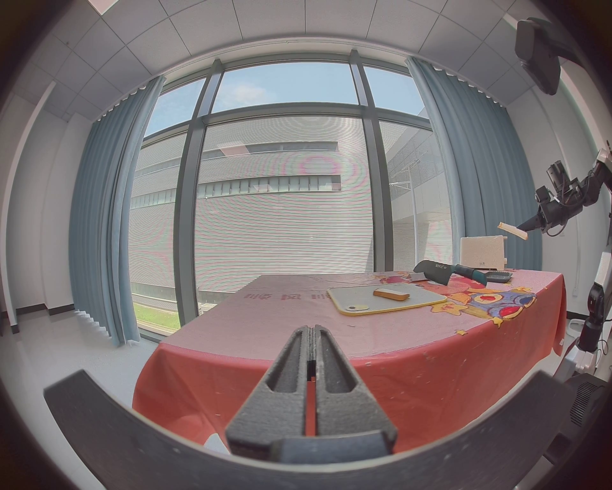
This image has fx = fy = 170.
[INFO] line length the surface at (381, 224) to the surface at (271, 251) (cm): 78.2
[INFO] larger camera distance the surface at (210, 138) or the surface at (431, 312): surface at (210, 138)
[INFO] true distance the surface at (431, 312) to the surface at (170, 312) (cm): 176.1
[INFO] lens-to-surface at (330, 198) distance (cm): 115.3
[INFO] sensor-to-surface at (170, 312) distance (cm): 115.9
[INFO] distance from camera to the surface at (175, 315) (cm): 115.8
